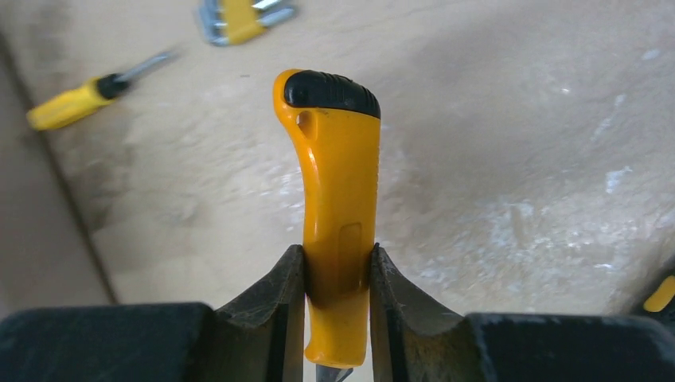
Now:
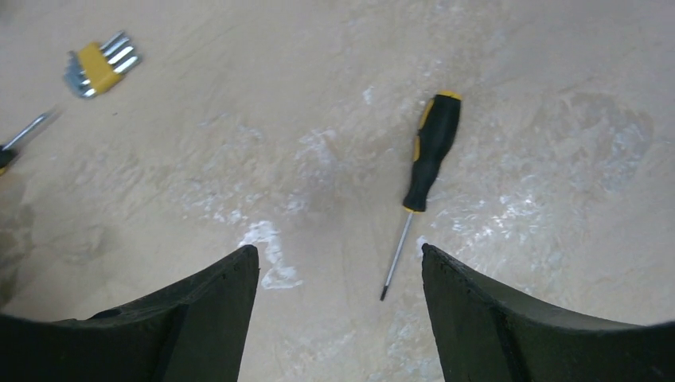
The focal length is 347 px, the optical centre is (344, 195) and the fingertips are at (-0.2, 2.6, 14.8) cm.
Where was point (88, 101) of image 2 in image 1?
[218, 50]
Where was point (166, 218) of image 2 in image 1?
[269, 220]
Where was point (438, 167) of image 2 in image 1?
out of view
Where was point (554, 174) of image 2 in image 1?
out of view
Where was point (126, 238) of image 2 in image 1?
[218, 221]
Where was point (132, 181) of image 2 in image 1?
[242, 163]
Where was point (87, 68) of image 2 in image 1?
[227, 7]
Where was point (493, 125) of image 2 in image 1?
out of view
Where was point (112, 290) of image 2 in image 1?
[193, 266]
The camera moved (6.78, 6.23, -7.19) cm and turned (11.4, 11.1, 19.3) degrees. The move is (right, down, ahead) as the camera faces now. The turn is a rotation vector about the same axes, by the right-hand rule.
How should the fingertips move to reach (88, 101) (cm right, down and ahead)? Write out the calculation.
In image 1: (218, 50)
Lens distortion: small
Without the rotation = (218, 50) rotated by (-11.4, -11.1, -19.3) degrees = (112, 177)
Disparity in y = 177 − 101 = 76 px
Pixels from centre = 177 − 195 = -18 px
Depth = (focal length × move down − pixels from centre × move ahead) / disparity = (347 × 6.23 − (-18) × (-7.19)) / 76 = (2161.81 − 129.42) / 76 = 2032.39 / 76 = 26.7 cm
Right of the camera ≈ -20.0 cm
Down from the camera ≈ -7.4 cm
Offset = (right, down, depth) − fingertips = (-20.0, -7.4, 26.7) − (-0.2, 2.6, 14.8) = (-19.8, -10.0, 11.9) cm
Between the fingers? no
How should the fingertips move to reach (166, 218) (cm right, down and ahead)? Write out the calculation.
In image 1: (269, 220)
Lens distortion: small
Without the rotation = (269, 220) rotated by (-11.4, -11.1, -19.3) degrees = (217, 333)
Disparity in y = 333 − 218 = 115 px
Pixels from centre = 333 − 195 = 138 px
Depth = (focal length × move down − pixels from centre × move ahead) / disparity = (347 × 6.23 − 138 × (-7.19)) / 115 = (2161.81 − (-992.22)) / 115 = 3154.03 / 115 = 27.4 cm
Right of the camera = (x − centre x) × depth / focal length = (166 − 344) × 27.4 / 347 = -14.1 cm
Down from the camera = (y − centre y) × depth / focal length = (218 − 195) × 27.4 / 347 = 1.8 cm
Offset = (right, down, depth) − fingertips = (-14.1, 1.8, 27.4) − (-0.2, 2.6, 14.8) = (-13.9, -0.8, 12.6) cm
Between the fingers? no
